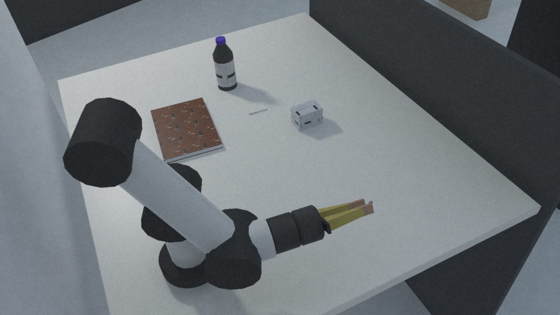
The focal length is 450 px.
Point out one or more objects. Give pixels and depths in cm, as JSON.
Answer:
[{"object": "box", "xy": [307, 115], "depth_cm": 125.2}, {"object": "book", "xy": [185, 130], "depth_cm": 128.7}, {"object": "bottle", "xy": [224, 65], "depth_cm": 137.8}]

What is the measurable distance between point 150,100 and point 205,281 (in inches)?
27.70

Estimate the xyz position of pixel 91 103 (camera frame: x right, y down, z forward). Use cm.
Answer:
(-30.7, -8.8, 74.1)

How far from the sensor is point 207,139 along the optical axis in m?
1.25

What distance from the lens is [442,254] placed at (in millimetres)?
965

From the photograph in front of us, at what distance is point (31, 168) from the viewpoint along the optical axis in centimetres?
90.2

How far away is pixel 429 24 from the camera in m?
1.22

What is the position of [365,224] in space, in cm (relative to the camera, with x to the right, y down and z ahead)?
(19.4, 15.1, 103.3)

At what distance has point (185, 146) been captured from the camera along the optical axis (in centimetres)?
123.7

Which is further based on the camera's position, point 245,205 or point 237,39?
point 237,39

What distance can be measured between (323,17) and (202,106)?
670 mm

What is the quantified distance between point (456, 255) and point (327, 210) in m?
0.79

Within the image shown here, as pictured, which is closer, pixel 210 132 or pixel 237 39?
pixel 210 132

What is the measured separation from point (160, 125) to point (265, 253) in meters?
0.64

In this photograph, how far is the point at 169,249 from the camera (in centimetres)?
90.6

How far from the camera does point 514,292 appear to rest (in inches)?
71.41

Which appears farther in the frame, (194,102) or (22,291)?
(194,102)

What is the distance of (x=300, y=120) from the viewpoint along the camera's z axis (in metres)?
1.25
